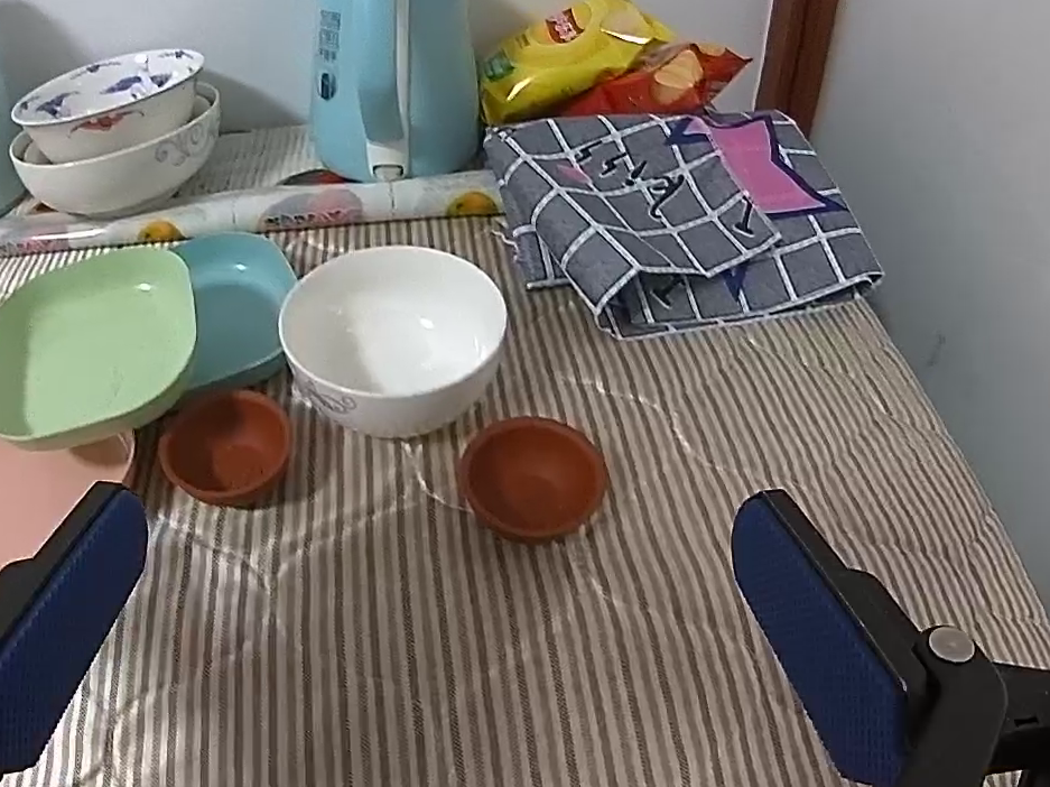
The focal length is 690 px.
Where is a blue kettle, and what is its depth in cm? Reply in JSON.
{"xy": [392, 103], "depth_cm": 46.8}
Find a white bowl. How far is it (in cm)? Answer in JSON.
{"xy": [392, 335], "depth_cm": 41.3}
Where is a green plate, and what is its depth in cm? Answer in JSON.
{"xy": [87, 351], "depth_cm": 38.0}
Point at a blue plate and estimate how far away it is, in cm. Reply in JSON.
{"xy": [243, 280], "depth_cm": 47.1}
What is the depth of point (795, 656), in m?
0.080
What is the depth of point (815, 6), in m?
0.603
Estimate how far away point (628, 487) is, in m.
0.350
